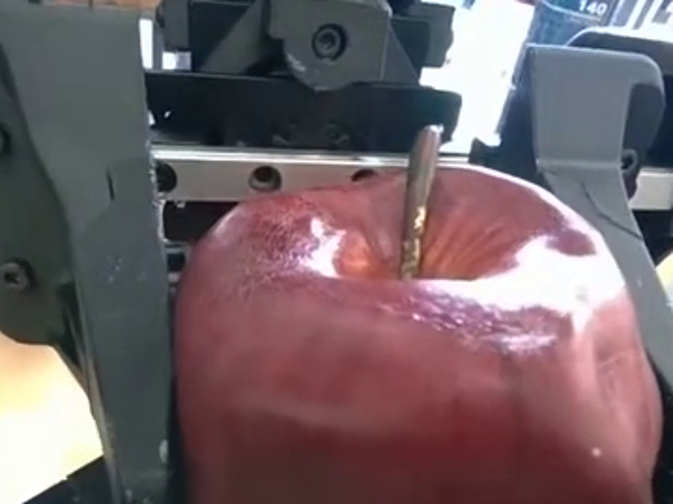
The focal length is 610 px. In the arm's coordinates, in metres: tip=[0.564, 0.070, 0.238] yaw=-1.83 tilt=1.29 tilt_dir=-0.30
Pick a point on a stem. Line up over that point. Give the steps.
Stem: at (419, 196)
Where the gripper would land: below the picture
Offset right in the picture ≈ -0.004 m
Offset up in the picture ≈ -0.002 m
Picture right, in the arm's axes = (cos(yaw), sin(yaw)) = (cos(-1.83), sin(-1.83)) = (-0.256, -0.967)
Picture up, in the arm's axes = (-sin(yaw), cos(yaw)) = (0.967, -0.256)
Move = offset right · picture right + offset up · picture up = -0.004 · (-0.256, -0.967) + (-0.002) · (0.967, -0.256) = (-0.001, 0.004) m
Target = tip + move = (0.564, 0.070) + (-0.001, 0.004) = (0.563, 0.074) m
Distance to move = √((-0.001)² + 0.004²) = 0.004 m
Lined up to begin with (within 0.02 m)? 0.004 < 0.02, so yes
